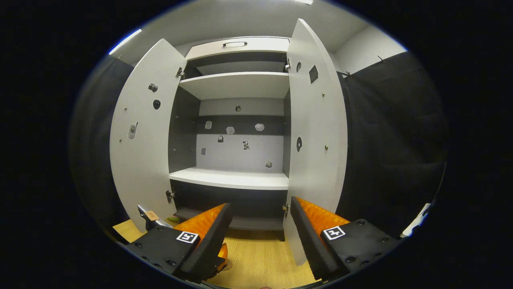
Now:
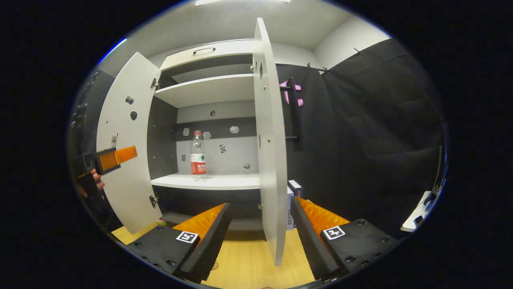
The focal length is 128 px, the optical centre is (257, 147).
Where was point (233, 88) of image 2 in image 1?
[265, 86]
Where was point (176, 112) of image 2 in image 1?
[199, 105]
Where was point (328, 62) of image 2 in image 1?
[350, 67]
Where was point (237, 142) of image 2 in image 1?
[261, 140]
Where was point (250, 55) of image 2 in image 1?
[283, 54]
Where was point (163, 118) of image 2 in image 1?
[186, 109]
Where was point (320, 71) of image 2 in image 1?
[343, 75]
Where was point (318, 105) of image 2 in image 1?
hidden
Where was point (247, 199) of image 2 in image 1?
[264, 197]
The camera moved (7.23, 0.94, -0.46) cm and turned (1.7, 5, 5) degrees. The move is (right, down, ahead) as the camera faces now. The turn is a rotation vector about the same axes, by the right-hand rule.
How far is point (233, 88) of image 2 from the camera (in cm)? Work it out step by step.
In image 1: (265, 86)
Lens distortion: too large to triangulate
Estimated depth ≈ 52.7 cm
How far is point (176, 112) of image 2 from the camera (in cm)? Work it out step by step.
In image 1: (199, 105)
Lens distortion: too large to triangulate
Estimated depth ≈ 67.7 cm
